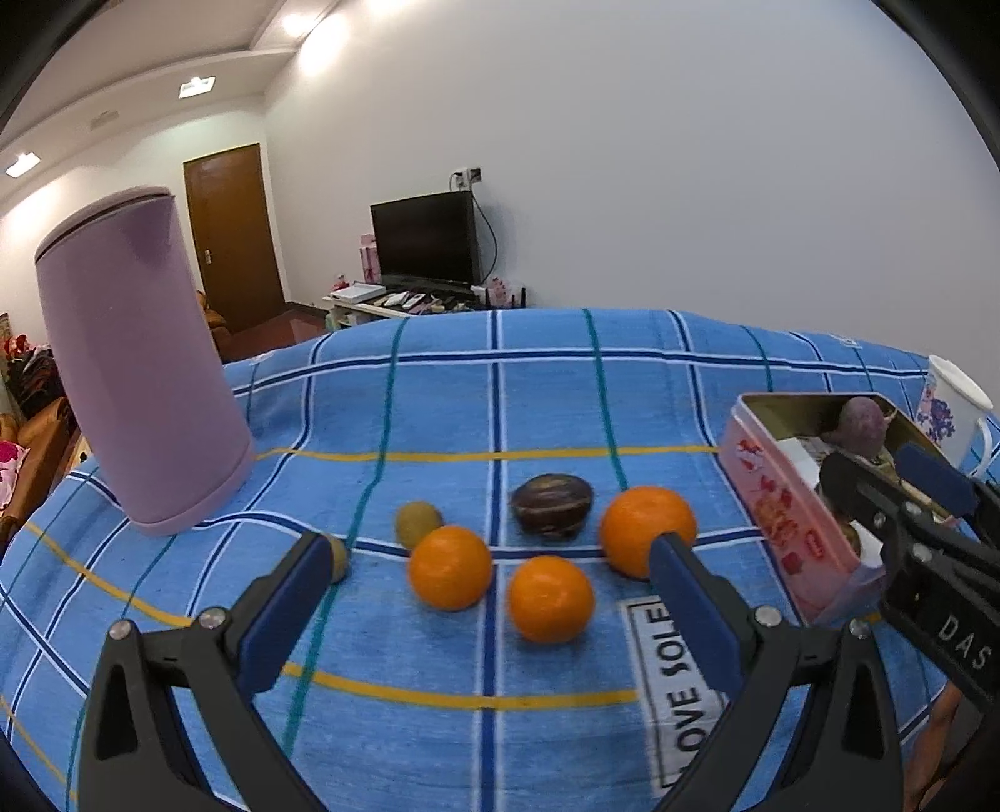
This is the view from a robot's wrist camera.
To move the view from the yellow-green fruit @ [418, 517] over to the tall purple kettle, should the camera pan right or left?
left

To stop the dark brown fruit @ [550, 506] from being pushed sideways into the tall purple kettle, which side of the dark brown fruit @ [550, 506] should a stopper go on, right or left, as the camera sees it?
left

